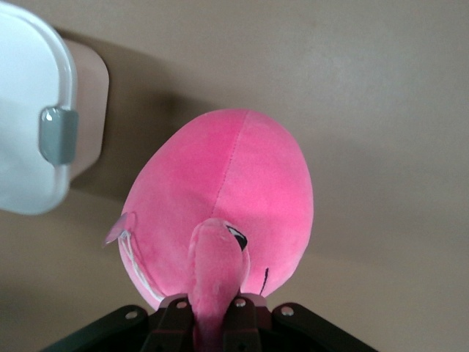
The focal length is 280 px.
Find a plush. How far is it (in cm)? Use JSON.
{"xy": [214, 224], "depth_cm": 14.9}
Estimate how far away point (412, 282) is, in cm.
52.0
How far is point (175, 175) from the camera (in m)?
0.173
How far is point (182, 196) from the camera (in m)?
0.166
